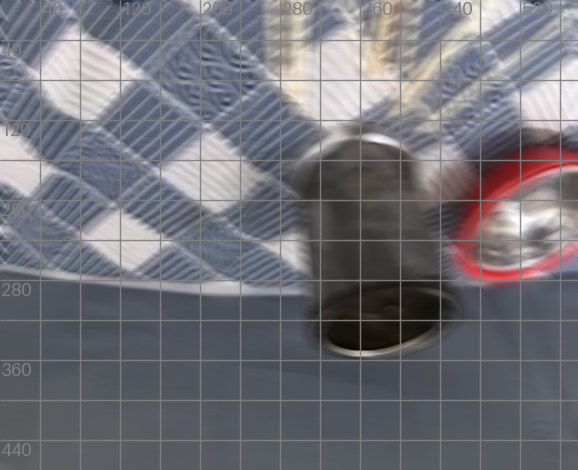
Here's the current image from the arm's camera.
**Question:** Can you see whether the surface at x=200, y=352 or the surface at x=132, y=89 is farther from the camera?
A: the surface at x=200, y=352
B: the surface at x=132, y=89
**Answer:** A: the surface at x=200, y=352

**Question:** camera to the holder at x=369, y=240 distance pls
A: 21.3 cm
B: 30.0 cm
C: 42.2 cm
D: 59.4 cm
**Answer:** B: 30.0 cm

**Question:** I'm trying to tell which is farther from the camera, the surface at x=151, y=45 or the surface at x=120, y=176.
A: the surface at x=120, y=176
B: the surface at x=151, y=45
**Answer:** A: the surface at x=120, y=176

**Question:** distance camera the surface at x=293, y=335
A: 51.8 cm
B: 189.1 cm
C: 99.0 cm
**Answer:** A: 51.8 cm

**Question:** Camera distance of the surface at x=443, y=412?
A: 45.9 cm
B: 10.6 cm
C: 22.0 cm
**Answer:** A: 45.9 cm

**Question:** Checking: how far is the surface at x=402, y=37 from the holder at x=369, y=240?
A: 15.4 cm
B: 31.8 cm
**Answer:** A: 15.4 cm

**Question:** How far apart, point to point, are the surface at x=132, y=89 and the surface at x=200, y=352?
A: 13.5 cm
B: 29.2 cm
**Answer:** B: 29.2 cm

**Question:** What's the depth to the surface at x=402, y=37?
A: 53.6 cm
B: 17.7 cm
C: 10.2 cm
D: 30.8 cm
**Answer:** D: 30.8 cm

